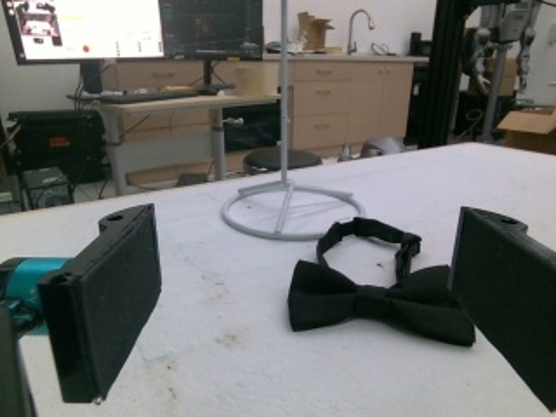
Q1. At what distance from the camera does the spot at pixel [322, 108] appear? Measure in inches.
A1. The spot at pixel [322, 108] sits about 122.0in away.

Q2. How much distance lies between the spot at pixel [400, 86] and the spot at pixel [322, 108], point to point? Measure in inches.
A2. It comes to 34.7in.

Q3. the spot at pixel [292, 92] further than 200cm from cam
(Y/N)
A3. Y.

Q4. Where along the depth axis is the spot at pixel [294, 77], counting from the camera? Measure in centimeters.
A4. Looks like 287.6cm.

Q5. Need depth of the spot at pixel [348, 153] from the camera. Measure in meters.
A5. About 2.820m from the camera.

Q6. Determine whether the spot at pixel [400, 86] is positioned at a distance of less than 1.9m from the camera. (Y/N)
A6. N.

